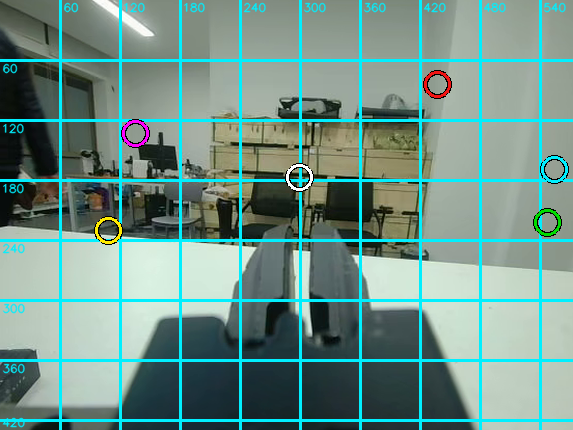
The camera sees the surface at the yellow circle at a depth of 12 feet.
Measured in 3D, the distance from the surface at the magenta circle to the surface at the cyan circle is 18 feet.
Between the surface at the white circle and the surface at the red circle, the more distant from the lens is the surface at the white circle.
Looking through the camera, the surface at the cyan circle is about 7 feet away.
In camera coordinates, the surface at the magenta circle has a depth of 18 feet.
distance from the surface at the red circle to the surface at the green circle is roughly 4 feet
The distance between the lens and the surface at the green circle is 7 feet.
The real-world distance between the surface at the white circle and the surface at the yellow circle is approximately 7 feet.
